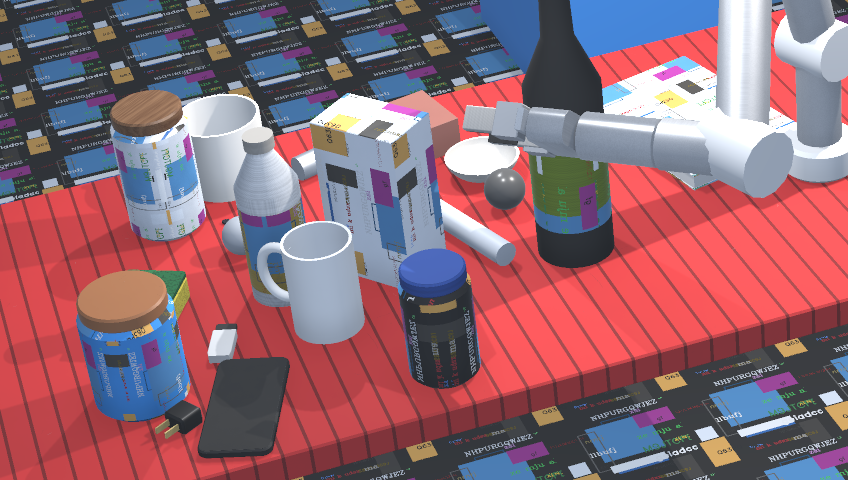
(1) Length of the straight line joining the charger at (181,419) and the phone at (244,408) in feet?
Solution: 0.2 feet
(2) Can you tell how far the mug at (318,281) is from the camera in feet?
Solution: 6.8 feet
(3) distance camera the phone at (244,408)
Give it in feet.
Solution: 6.7 feet
